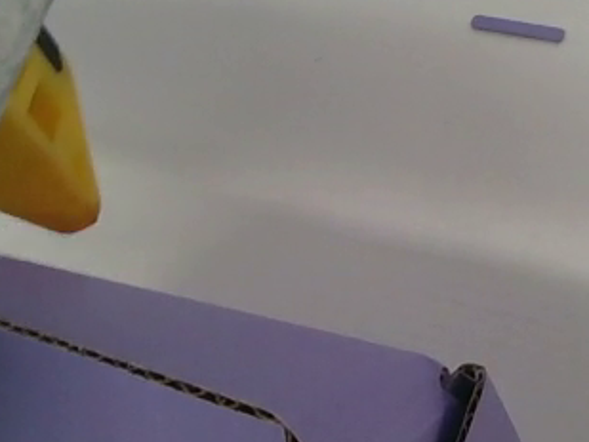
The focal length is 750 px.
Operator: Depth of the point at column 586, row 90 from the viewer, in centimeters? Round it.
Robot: Estimated at 25 cm.
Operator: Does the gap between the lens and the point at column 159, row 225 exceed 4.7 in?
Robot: Yes.
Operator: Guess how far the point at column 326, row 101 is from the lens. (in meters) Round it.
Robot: Maybe 0.28 m.
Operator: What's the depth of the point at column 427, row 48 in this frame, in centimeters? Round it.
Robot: It's 28 cm away.
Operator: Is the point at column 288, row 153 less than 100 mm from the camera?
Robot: No.
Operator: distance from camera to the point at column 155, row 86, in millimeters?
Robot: Depth: 321 mm.
